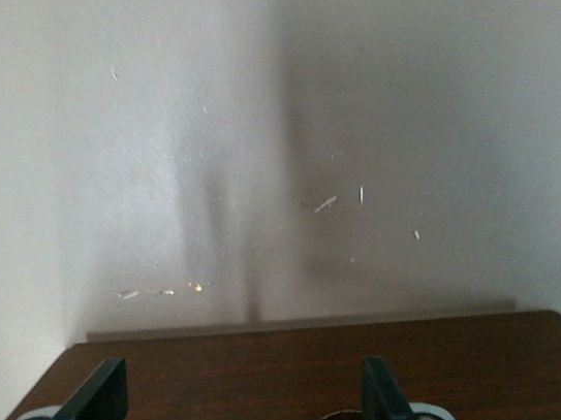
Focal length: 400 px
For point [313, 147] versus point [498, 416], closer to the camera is point [498, 416].
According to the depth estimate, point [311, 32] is 236 millimetres from the camera.
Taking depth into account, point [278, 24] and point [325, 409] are 208 millimetres apart.
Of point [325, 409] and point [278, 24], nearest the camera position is point [325, 409].
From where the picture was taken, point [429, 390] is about 196 millimetres away.
